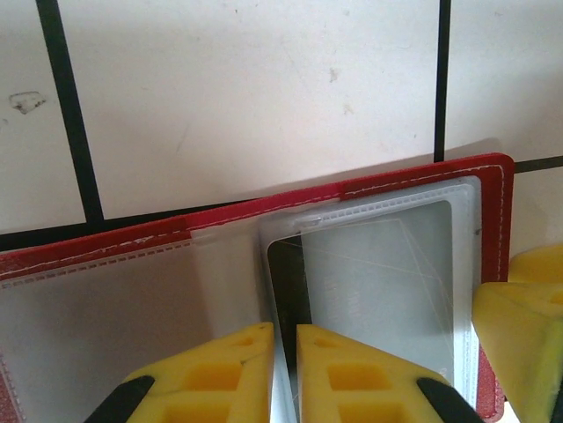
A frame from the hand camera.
Need to align with the dark credit card located at (x=283, y=273): what's my horizontal and vertical correction?
Answer: left by 0.0 centimetres, up by 1.5 centimetres
What distance along the pointing axis separates the jaws from the dark credit card located at (x=283, y=273)?
Answer: roughly 1.0 centimetres
